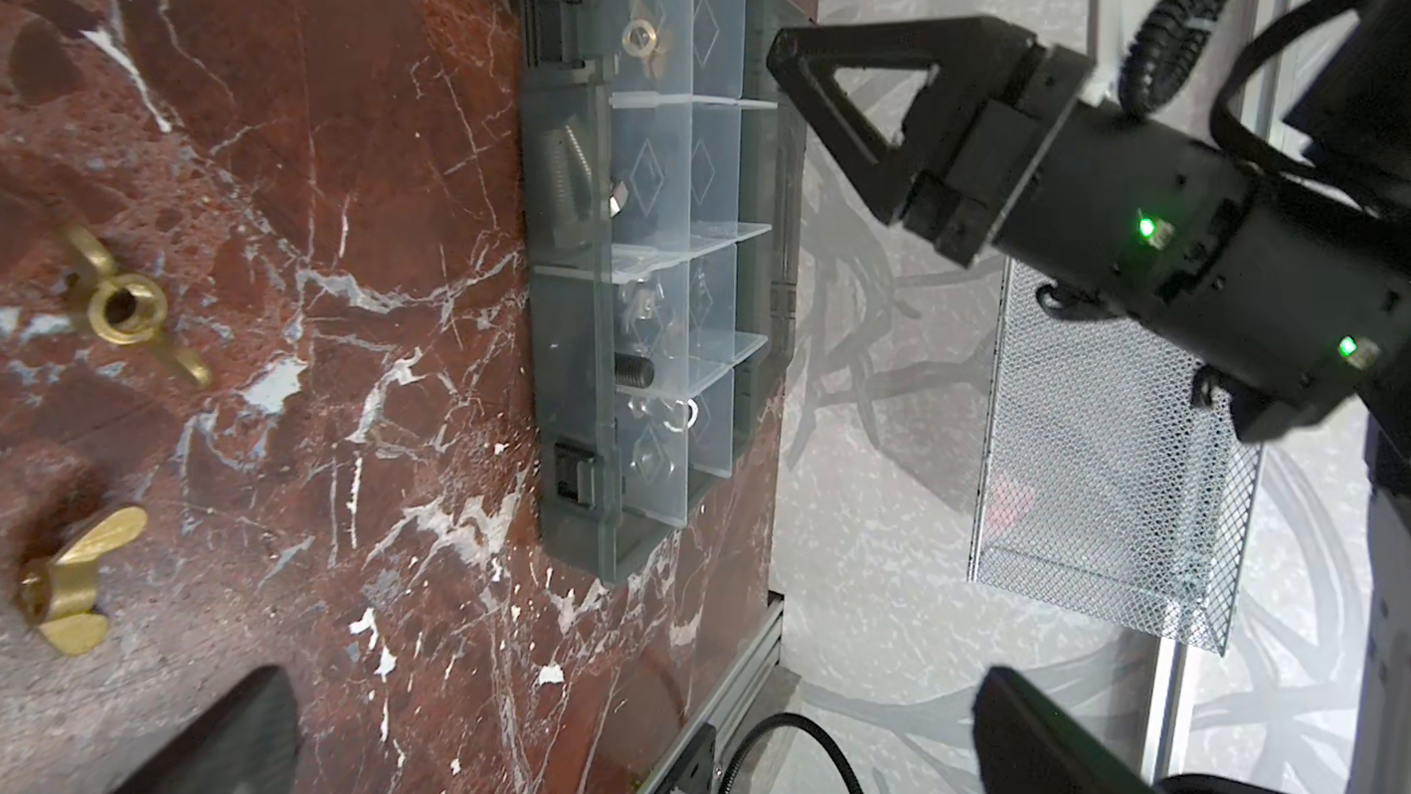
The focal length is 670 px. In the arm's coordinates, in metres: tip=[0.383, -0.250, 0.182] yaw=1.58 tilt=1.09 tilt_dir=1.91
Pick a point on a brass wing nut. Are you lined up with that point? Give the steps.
Brass wing nut: at (640, 29)
Where the gripper would land if lowered vertically: (79, 475)
Offset right in the picture: about 0.227 m
Offset up in the picture: about 0.140 m
Picture right, in the arm's axes = (cos(yaw), sin(yaw)) = (cos(1.58), sin(1.58)) = (-0.009, 1.000)
Picture up, in the arm's axes = (-sin(yaw), cos(yaw)) = (-1.000, -0.009)
Move = offset right * picture right + offset up * picture up = 0.227 * (-0.009, 1.000) + 0.140 * (-1.000, -0.009) = (-0.142, 0.226) m
Goal = tip + move = (0.383, -0.250) + (-0.142, 0.226) = (0.241, -0.024) m
Length of the move = sqrt((-0.142)^2 + 0.226^2) = 0.267 m
Lined up (within 0.02 m)? 0.267 >= 0.02, so no
